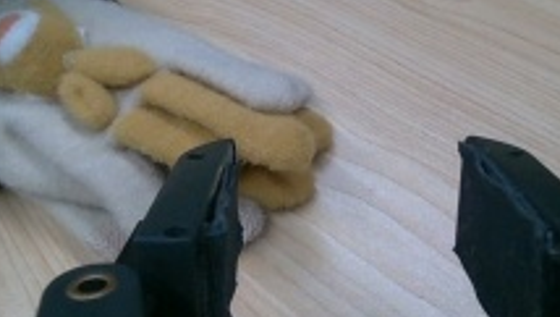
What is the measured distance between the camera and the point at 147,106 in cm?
20.4

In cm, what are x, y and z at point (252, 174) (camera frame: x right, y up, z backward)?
(-1.0, -0.5, -20.3)

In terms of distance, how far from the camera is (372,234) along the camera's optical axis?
0.657 feet

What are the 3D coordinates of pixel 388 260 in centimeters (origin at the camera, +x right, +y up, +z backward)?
(3.7, -3.5, -19.3)

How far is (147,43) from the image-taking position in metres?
0.218

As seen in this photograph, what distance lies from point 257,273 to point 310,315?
0.078 ft

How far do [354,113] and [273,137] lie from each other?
5.8 cm

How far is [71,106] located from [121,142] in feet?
0.075

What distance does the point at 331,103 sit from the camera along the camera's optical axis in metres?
0.241

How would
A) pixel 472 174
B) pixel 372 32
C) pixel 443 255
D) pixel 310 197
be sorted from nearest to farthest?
pixel 472 174 → pixel 443 255 → pixel 310 197 → pixel 372 32

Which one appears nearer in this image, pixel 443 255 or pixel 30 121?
pixel 443 255

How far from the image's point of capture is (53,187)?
21.6 cm

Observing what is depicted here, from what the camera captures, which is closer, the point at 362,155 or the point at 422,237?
the point at 422,237

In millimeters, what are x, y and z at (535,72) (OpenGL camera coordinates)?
(109, 37, -237)

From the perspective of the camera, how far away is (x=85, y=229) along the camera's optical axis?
0.215 m

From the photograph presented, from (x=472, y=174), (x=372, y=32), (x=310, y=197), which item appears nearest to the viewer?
(x=472, y=174)

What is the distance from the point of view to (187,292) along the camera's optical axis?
7.4 centimetres

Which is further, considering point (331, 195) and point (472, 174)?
point (331, 195)

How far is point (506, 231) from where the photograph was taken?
82mm

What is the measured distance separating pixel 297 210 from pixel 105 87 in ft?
0.272

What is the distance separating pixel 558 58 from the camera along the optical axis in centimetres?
24.0
